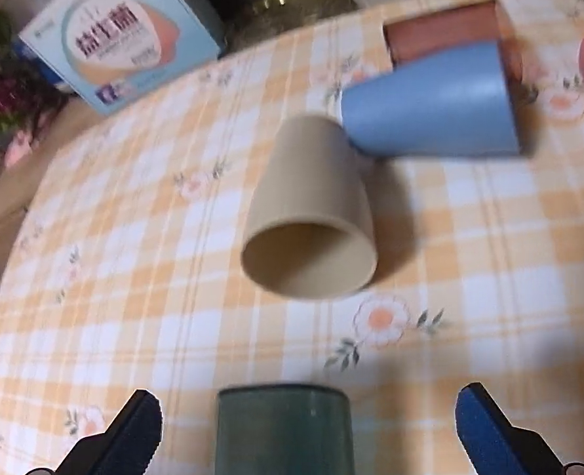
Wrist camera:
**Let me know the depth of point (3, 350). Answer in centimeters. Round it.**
40 centimeters

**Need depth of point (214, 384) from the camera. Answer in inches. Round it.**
10 inches

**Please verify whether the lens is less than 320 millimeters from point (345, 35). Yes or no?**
No

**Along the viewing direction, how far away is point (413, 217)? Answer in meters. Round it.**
0.24 meters

